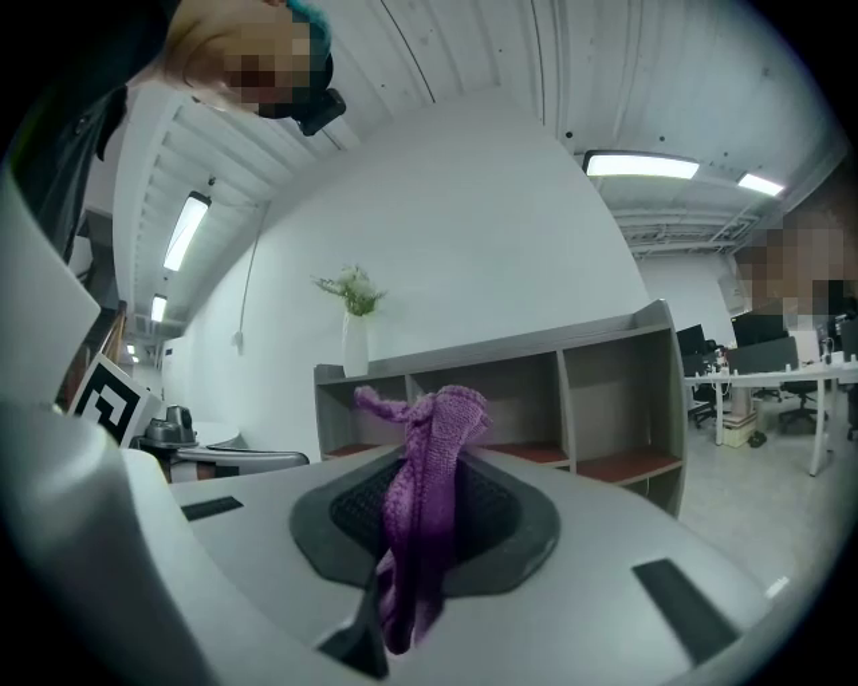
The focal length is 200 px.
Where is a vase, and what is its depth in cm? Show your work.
Position in the image: (355, 355)
Edges: (353, 315), (356, 375)
Span in the image = sqrt((356 - 353)^2 + (375 - 315)^2) = 60 px
Physical span: about 16.9 cm
Distance = focal length * physical span / span in the image = 200 * 16.9 / 60 = 56.3 cm
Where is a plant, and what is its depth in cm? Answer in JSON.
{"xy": [353, 284], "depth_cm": 53.2}
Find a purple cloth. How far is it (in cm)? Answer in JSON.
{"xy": [448, 418], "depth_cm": 8.6}
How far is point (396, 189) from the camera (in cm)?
73.6
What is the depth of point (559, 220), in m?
0.496
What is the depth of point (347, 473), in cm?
7.0
